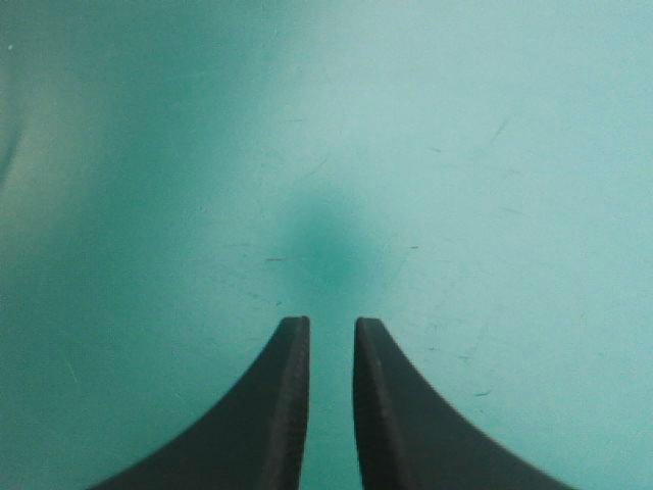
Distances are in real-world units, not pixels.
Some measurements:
[INFO] measured distance pixel 491,406 to pixel 315,418: 0.099 m.
[INFO] depth at pixel 321,221: 0.278 m.
[INFO] range to pixel 315,418: 0.287 m.
[INFO] lens-to-pixel 490,233 distance: 0.281 m.
